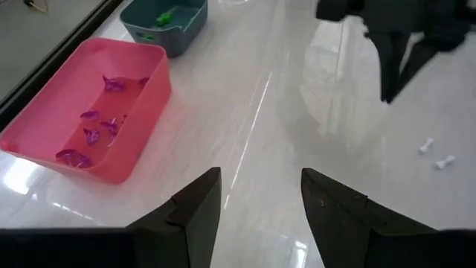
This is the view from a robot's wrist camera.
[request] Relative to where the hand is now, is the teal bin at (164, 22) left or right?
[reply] Left
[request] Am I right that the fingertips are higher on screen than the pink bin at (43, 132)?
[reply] No
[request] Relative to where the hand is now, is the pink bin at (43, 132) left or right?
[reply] Left
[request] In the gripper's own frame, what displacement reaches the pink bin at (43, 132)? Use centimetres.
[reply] 25.2cm left; 4.0cm down; 17.9cm forward
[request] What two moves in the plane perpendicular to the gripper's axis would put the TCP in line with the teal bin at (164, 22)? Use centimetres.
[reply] 15.2cm left; 10.2cm up
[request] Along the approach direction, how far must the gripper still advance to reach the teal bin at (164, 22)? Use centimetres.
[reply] 39.3cm
